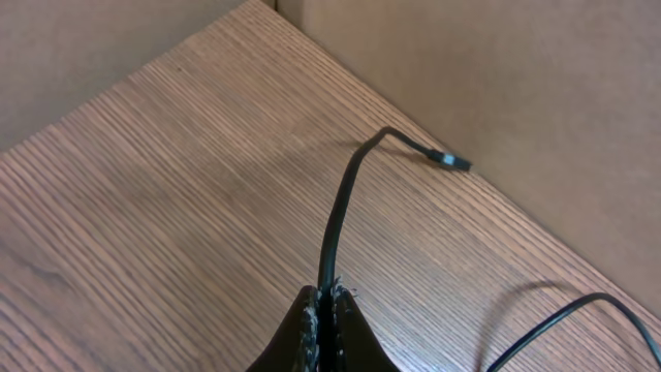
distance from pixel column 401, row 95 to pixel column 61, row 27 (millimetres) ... 249
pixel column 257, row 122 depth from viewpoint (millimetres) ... 271
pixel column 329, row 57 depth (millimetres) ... 304
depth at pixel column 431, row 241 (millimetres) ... 254
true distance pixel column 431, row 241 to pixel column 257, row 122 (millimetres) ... 165
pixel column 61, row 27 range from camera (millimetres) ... 227
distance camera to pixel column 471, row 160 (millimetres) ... 272
